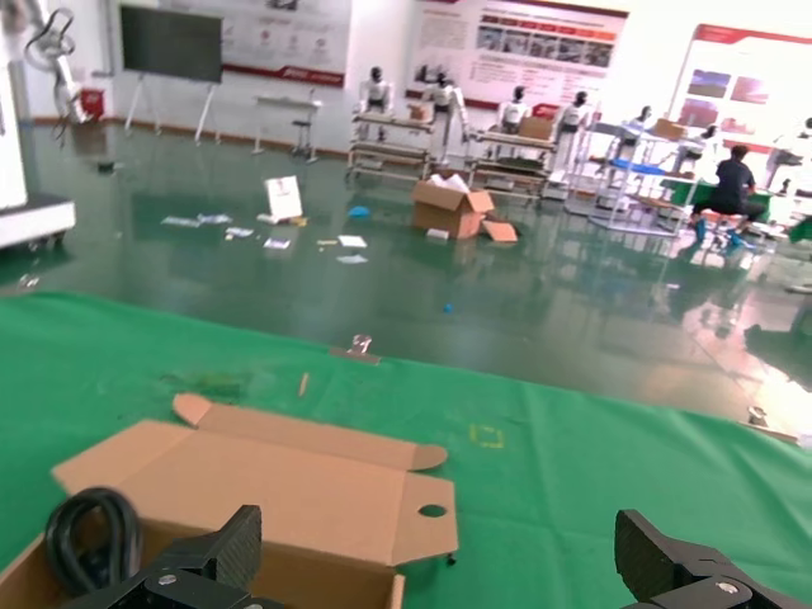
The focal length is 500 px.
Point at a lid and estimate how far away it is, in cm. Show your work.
Position in the image: (331, 500)
Edges: (100, 443), (455, 515)
Apparent span = √((455 - 100)² + (515 - 443)²) = 362 px
Actual span ≈ 32.1 cm
Depth = focal length · actual span / apparent span = 500 · 32.1 / 362 = 44.3 cm
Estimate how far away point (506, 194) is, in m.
6.325
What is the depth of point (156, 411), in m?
0.544
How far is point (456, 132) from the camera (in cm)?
622.2
